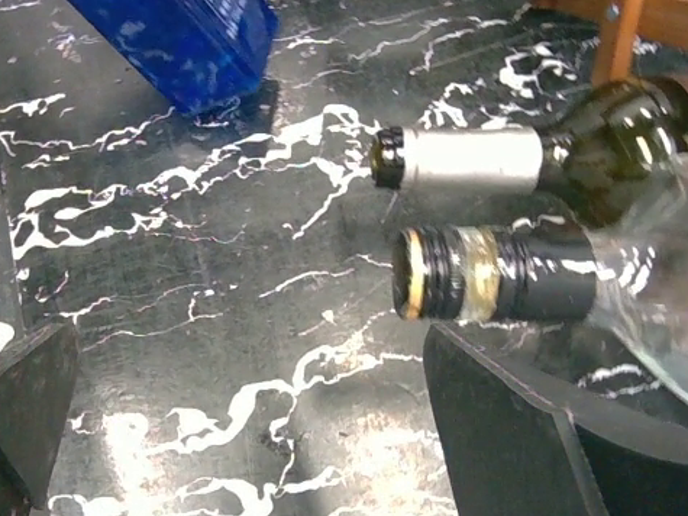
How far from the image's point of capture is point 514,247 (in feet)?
0.63

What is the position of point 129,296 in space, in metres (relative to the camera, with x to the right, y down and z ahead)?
(-0.119, 0.021, 0.335)

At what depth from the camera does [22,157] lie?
1.168 feet

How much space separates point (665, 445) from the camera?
8.0cm

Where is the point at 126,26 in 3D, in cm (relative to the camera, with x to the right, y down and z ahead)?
(-10.9, -11.6, 30.3)

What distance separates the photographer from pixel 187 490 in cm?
30.6

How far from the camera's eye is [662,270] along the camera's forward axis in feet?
0.63

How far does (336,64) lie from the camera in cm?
39.6

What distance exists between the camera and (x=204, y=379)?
0.33 m

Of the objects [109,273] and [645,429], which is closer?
[645,429]

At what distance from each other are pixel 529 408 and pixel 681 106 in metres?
0.22

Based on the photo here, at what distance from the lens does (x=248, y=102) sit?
0.38 m

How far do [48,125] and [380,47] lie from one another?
21.3cm

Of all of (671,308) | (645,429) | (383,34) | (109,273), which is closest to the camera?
(645,429)

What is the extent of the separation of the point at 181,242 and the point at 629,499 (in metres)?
0.30

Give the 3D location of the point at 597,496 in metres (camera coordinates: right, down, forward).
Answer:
(0.030, 0.029, 0.081)

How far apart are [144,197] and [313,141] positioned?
0.11m

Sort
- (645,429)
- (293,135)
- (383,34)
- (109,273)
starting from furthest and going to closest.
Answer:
(383,34), (293,135), (109,273), (645,429)

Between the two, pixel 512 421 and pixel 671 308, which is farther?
pixel 671 308

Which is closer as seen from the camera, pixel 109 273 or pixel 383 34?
pixel 109 273

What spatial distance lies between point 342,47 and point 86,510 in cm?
30.7

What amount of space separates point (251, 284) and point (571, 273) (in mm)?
192

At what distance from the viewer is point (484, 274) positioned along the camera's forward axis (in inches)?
7.43
